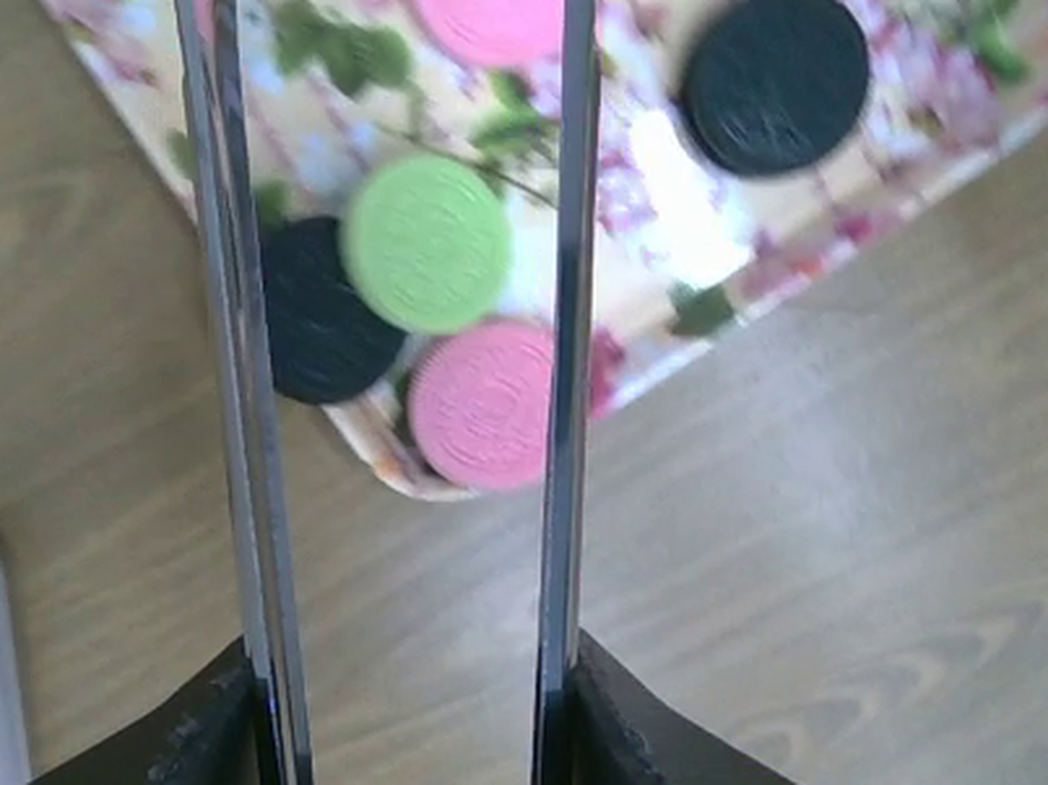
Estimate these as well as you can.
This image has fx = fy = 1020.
Is the black cookie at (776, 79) less wide than 9.6 centimeters?
(A) Yes (B) No
-> A
left or right: which way should the black cookie move to be centred horizontally in the shot?
(A) left (B) right
-> A
